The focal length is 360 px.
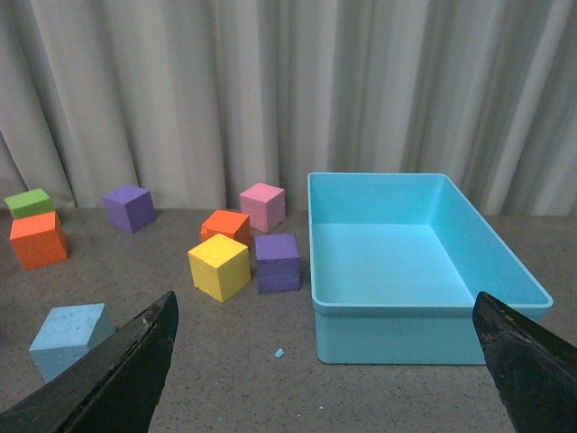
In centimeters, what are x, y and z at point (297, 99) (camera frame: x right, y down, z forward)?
(1.5, -22.5, 66.5)

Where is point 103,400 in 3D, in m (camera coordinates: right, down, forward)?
(-0.035, 0.033, 0.066)

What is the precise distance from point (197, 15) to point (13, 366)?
1.796ft

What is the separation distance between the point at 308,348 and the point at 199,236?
30.7 cm

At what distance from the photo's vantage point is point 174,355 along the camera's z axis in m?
0.417

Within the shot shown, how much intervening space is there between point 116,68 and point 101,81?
3.8 cm

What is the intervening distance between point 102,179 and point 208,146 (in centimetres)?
22.1

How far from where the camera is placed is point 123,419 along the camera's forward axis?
0.073 m

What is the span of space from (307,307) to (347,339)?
0.115 m

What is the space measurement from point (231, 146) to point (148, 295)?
33.0cm

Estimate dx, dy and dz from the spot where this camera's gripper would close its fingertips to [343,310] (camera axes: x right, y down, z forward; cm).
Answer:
(4.5, 6.5, 24.9)

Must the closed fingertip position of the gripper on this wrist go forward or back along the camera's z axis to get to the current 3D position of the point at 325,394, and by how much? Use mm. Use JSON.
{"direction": "forward", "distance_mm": 273}

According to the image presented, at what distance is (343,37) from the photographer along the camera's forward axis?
23.16 inches

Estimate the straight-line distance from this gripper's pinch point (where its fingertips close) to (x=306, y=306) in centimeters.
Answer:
39.7

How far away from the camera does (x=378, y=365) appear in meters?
0.403

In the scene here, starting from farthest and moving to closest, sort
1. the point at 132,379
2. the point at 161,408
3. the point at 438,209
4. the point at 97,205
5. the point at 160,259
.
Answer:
the point at 97,205, the point at 438,209, the point at 160,259, the point at 161,408, the point at 132,379

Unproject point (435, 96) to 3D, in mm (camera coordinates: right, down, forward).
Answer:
(273, -232, 667)

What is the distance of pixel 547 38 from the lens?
1.864 feet

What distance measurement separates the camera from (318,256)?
581mm

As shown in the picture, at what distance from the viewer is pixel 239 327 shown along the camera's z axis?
0.454m

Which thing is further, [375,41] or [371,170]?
[371,170]

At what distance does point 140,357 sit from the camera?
0.078m

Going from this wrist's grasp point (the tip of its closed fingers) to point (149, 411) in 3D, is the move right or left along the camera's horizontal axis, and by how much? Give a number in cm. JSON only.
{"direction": "left", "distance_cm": 4.1}

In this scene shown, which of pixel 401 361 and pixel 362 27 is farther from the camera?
pixel 362 27

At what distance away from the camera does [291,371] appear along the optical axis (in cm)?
39.8

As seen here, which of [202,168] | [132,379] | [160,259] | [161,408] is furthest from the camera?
[202,168]
